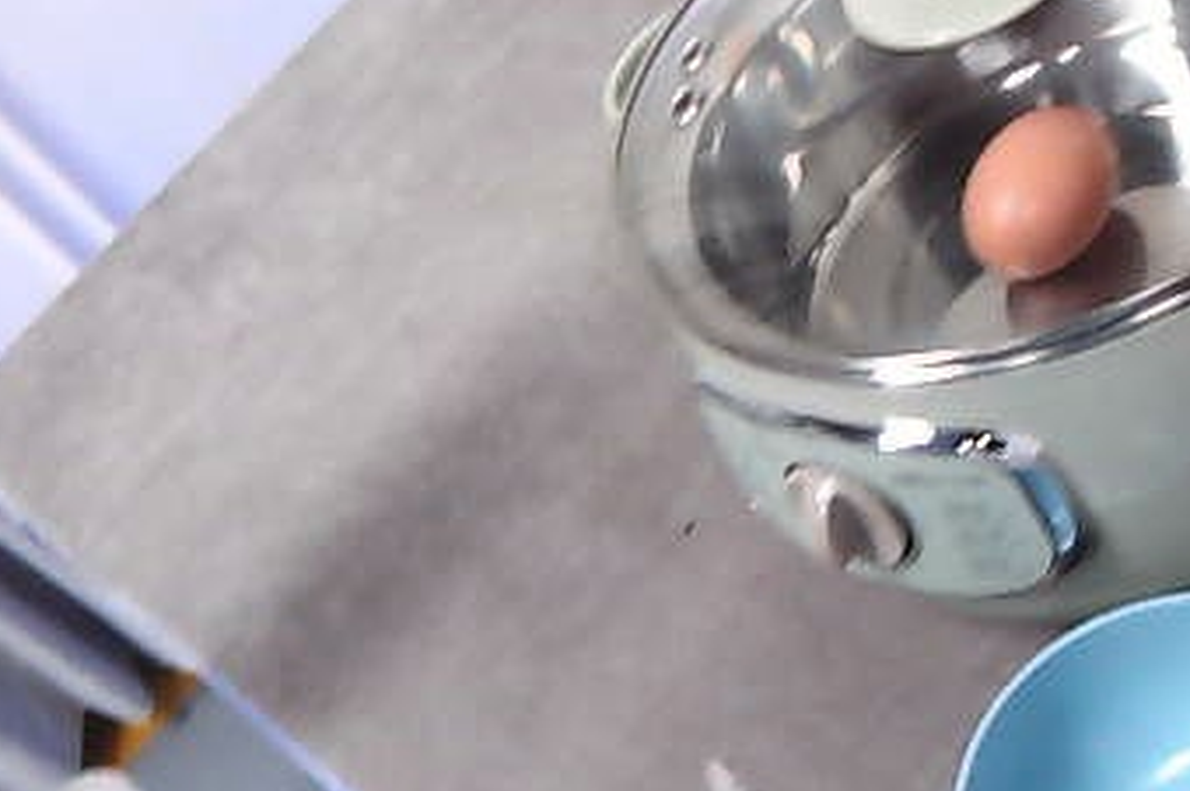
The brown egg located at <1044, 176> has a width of 1.8 in.
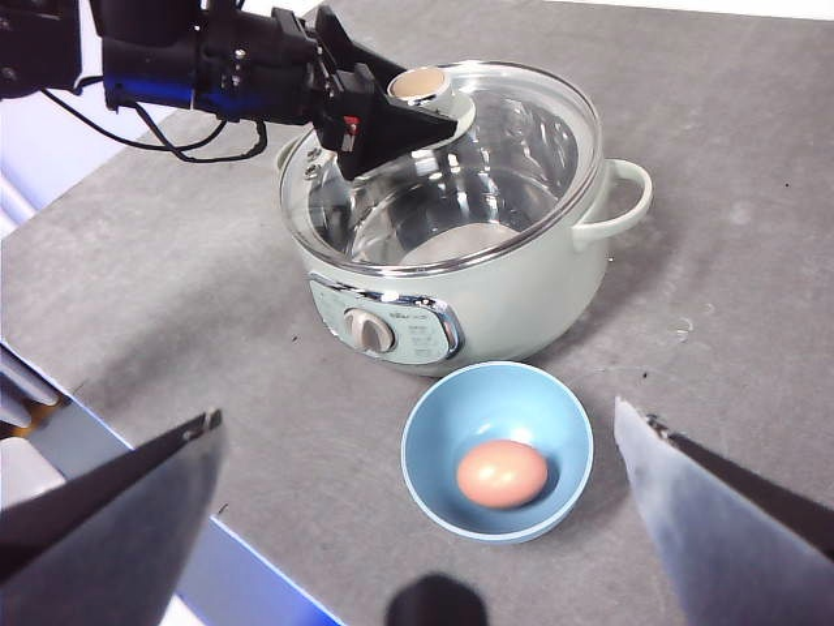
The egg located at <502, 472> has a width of 2.3 in.
